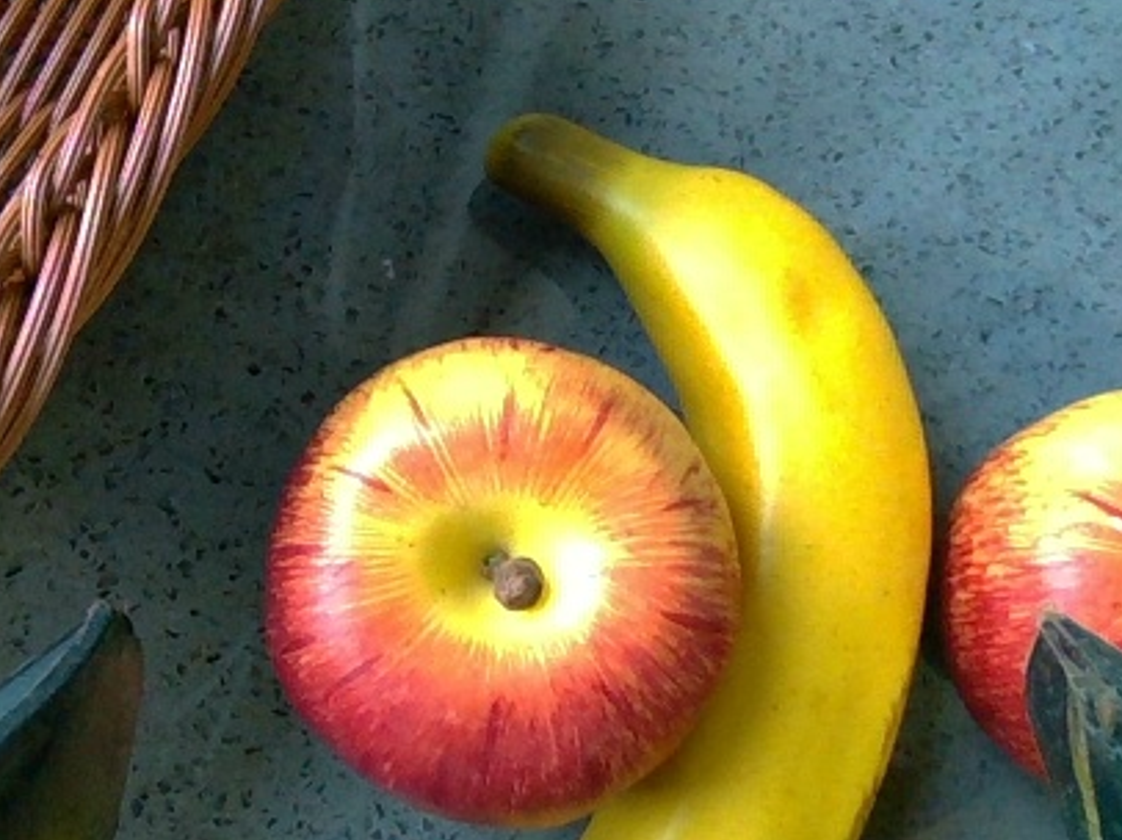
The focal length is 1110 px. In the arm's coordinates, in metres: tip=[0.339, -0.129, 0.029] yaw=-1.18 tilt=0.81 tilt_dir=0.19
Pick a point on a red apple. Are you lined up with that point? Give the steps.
Red apple: at (507, 600)
Going straight down, the gripper lands at: (460, 665)
Gap right in the image ≈ 0.007 m
Gap up in the image ≈ 0.008 m
Image right, in the arm's axes = (cos(yaw), sin(yaw)) = (cos(-1.18), sin(-1.18)) = (0.381, -0.925)
Image up, in the arm's axes = (-sin(yaw), cos(yaw)) = (0.925, 0.381)
Move = gap right × image right + gap up × image up = 0.007 × (0.381, -0.925) + 0.008 × (0.925, 0.381) = (0.010, -0.003) m
New position = tip + move = (0.339, -0.129) + (0.010, -0.003) = (0.349, -0.132) m
Length of the move = √(0.010² + (-0.003)²) = 0.010 m
Lined up (within 0.02 m)? 0.010 < 0.02, so yes
